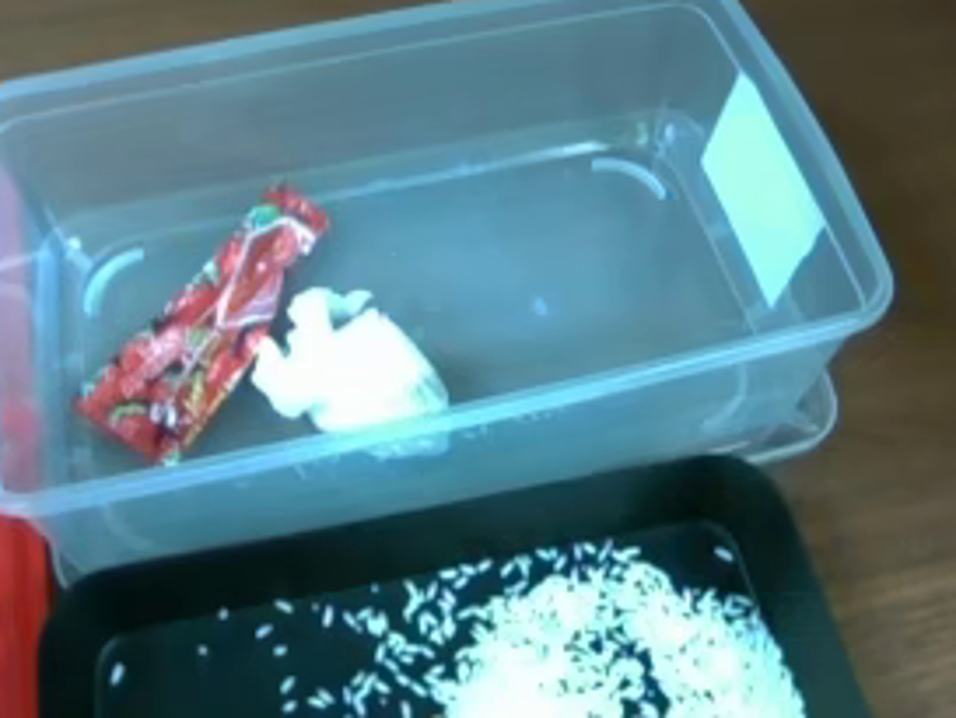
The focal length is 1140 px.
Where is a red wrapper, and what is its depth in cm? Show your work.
Location: (152, 397)
Edge pixels: (121, 435), (317, 211)
Span in pixels = √((317 − 121)² + (435 − 211)²) = 298 px
Actual span ≈ 12.8 cm
Depth = focal length × actual span / span in pixels = 1140 × 12.8 / 298 = 49.0 cm
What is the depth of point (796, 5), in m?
0.618
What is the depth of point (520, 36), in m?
0.476
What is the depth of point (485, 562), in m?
0.436
